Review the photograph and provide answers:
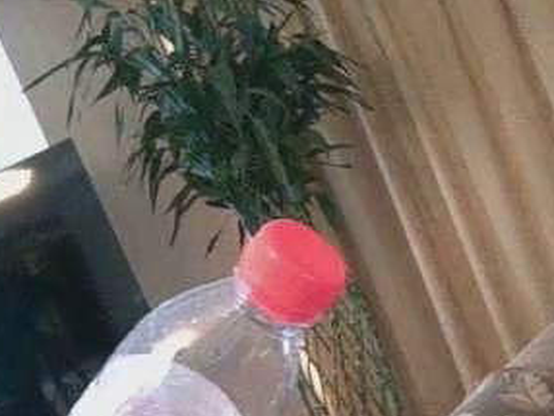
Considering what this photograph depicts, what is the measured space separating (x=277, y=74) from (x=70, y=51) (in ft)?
3.649

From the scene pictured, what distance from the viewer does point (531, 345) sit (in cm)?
180.0

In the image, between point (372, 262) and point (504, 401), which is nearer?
point (504, 401)

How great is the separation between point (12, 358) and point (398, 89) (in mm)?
1599

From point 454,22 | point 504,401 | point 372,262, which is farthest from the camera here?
point 372,262

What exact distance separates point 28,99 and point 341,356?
1.474 m

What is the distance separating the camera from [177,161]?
92.08 inches

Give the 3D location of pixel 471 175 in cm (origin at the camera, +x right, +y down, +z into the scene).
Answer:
(63.7, -10.0, 259.8)

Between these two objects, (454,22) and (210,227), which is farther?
(210,227)

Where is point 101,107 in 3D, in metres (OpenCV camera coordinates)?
(-0.682, -0.386, 2.970)

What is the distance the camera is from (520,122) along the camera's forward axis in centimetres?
244.4

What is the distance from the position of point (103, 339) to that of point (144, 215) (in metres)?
0.620

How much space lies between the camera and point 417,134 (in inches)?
105.53

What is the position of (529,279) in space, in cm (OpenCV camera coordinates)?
(83.3, 24.4, 257.3)

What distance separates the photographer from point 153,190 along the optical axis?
240.9 cm

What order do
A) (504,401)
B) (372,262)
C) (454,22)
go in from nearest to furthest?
(504,401)
(454,22)
(372,262)

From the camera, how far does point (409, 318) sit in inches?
114.48

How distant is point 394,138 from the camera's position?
2.747m

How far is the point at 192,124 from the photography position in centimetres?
218.4

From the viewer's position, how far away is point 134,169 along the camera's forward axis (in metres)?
2.981

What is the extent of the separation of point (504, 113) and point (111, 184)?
1.427 m

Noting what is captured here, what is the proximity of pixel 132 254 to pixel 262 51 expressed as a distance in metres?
1.061
